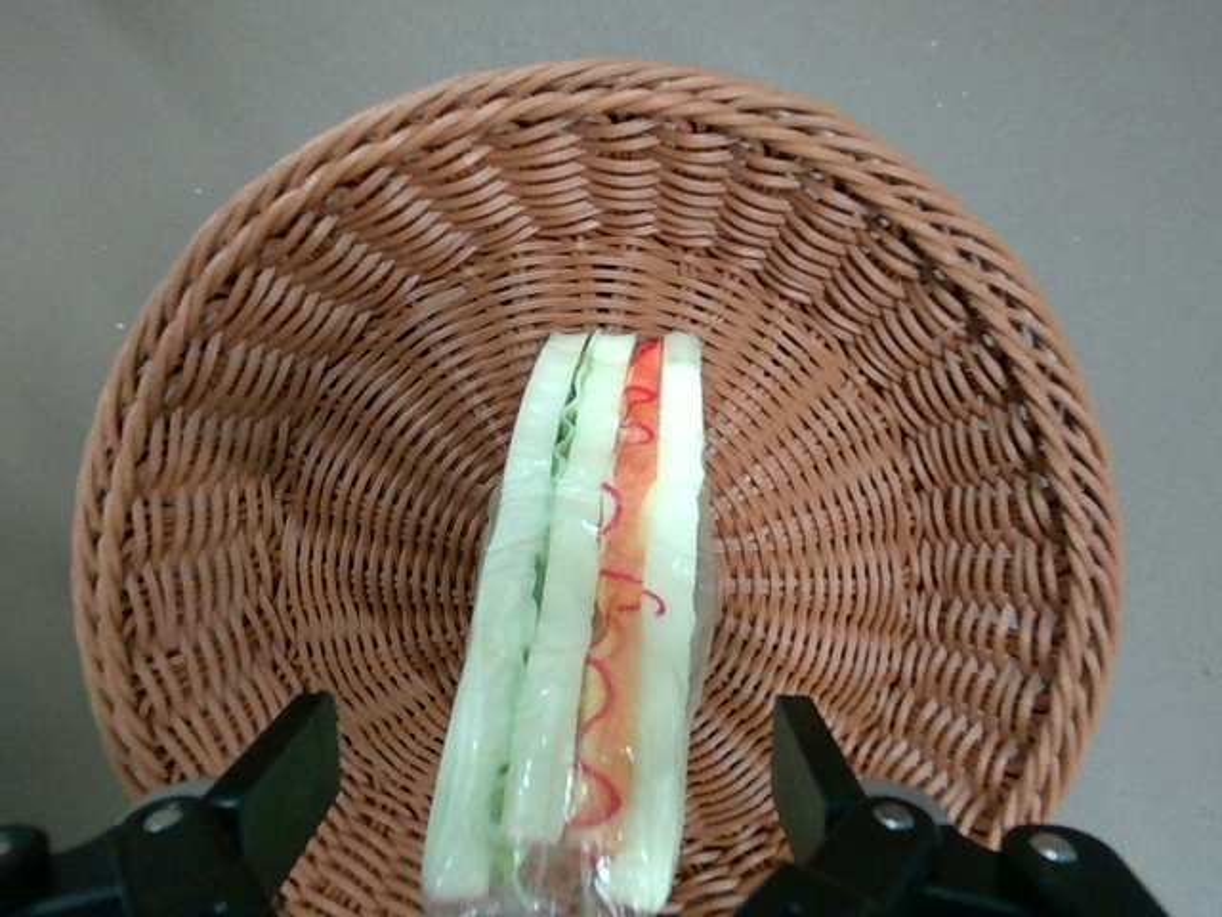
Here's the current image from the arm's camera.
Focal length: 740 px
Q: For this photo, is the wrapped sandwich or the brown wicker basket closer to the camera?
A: wrapped sandwich
